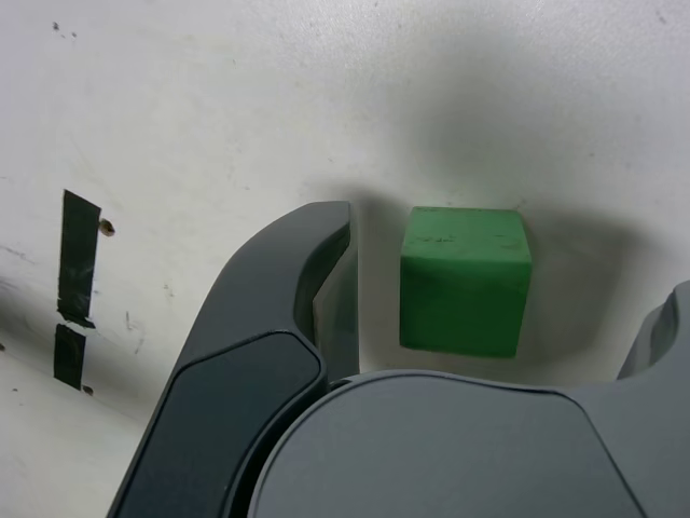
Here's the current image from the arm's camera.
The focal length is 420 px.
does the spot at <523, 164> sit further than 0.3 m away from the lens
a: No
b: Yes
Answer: a
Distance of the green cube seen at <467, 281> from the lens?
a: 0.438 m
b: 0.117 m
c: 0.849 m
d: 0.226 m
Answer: b
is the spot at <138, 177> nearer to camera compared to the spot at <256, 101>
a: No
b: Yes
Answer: a
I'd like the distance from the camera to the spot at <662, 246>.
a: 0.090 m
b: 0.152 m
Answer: b
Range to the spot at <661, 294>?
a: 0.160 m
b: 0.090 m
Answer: a
